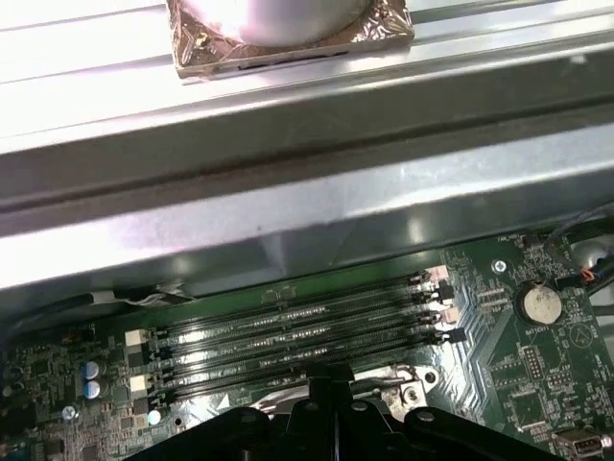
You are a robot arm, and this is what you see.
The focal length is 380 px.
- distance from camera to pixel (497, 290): 20.4 centimetres
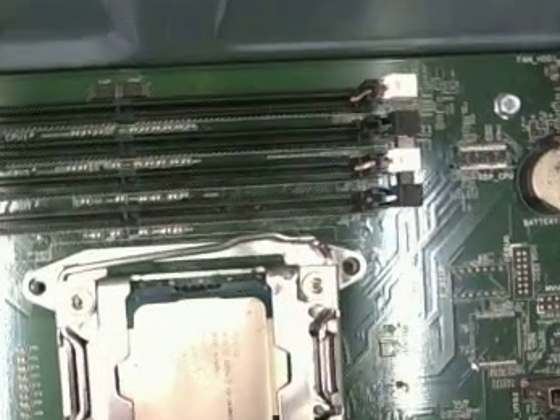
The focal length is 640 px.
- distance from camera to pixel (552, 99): 21.6 centimetres
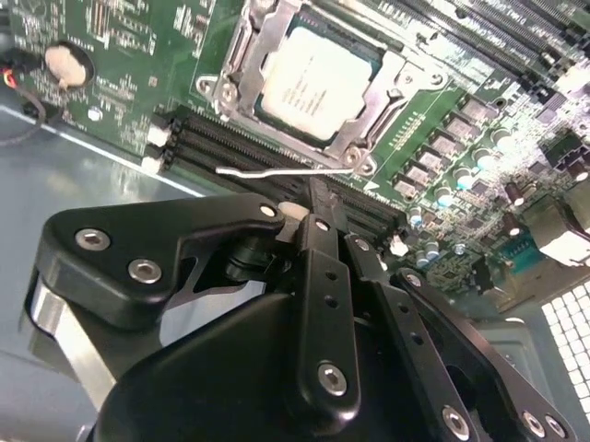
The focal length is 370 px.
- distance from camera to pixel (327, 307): 8.0 centimetres
